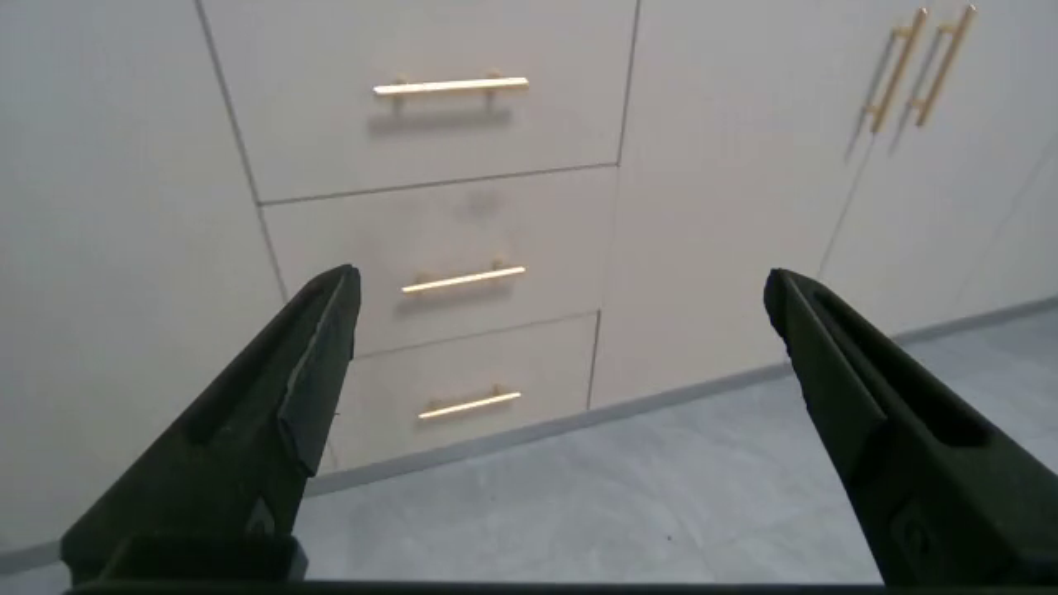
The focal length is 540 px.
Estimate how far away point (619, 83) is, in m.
0.57
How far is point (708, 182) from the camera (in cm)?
69.0
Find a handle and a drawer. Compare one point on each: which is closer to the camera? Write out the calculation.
Handle: pixel (901, 32), depth ≈ 64.8 cm
Drawer: pixel (339, 141), depth ≈ 51.4 cm
Compare the depths: 51.4 < 64.8
Closer to the camera: drawer
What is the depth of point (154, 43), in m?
0.42
